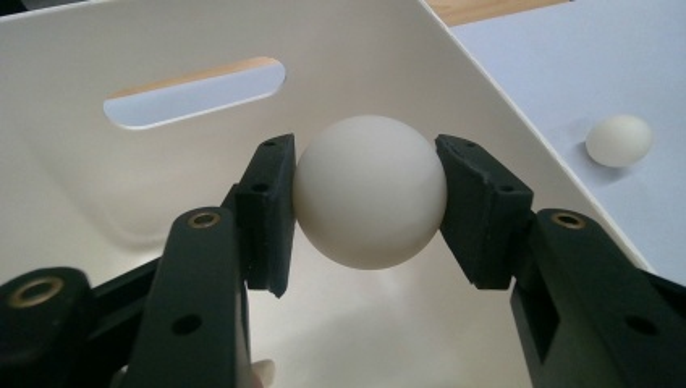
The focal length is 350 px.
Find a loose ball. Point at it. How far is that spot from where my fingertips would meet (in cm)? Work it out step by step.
Where the fingertips would meet: pixel (358, 178), depth ≈ 10.8 cm
Loose ball: pixel (618, 139), depth ≈ 25.6 cm
Ahead = object depth − fingertip depth = 25.6 − 10.8 = 14.8 cm
Right of the fingertips ≈ 19.8 cm
Down from the fingertips ≈ -3.5 cm
Total distance = √(ahead² + right² + down²) = √(14.8² + 19.8² + (-3.5)²) = 25.0 cm
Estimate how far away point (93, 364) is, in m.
0.061
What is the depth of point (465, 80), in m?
0.121
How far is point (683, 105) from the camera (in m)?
0.318
